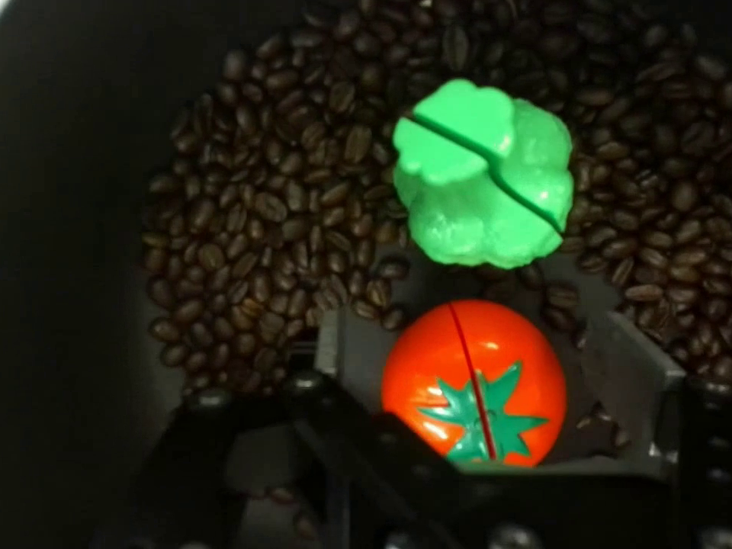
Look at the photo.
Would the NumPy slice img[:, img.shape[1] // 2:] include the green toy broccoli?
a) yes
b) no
a) yes
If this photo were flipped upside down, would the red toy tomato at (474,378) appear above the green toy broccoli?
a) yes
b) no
a) yes
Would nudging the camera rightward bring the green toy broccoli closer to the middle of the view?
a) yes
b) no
a) yes
